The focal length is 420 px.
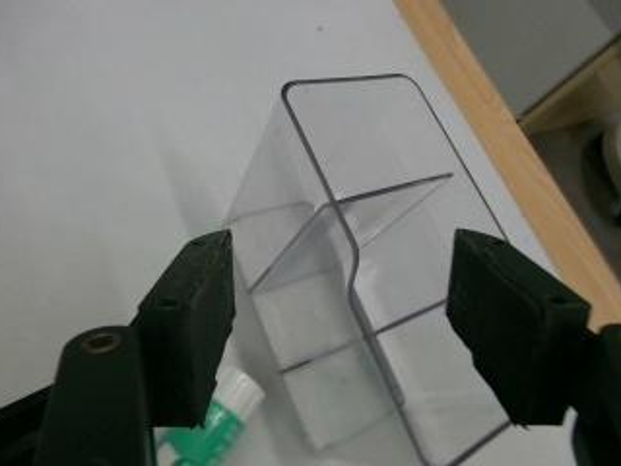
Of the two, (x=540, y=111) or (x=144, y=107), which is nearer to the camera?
(x=144, y=107)

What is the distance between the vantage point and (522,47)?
1277 mm

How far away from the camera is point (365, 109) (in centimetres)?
17.2

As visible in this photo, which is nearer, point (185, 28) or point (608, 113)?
point (185, 28)

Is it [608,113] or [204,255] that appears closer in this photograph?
[204,255]

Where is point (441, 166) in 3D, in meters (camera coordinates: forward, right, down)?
(0.163, 0.051, -0.026)

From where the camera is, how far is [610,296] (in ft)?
1.156

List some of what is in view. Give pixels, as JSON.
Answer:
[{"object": "clear divided box", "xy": [352, 282]}]

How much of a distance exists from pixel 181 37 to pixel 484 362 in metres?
0.261

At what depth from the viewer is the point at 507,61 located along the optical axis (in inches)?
52.36

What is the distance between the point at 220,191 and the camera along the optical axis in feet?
0.752

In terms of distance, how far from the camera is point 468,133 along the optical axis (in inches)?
13.13

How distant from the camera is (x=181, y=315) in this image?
68 mm

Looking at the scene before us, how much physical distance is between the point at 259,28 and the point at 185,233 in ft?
0.555

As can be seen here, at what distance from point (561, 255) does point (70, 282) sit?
0.356m

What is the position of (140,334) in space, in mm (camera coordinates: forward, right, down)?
(68, -28, 17)

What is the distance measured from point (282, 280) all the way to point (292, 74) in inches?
6.74

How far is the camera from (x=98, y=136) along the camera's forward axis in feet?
0.707
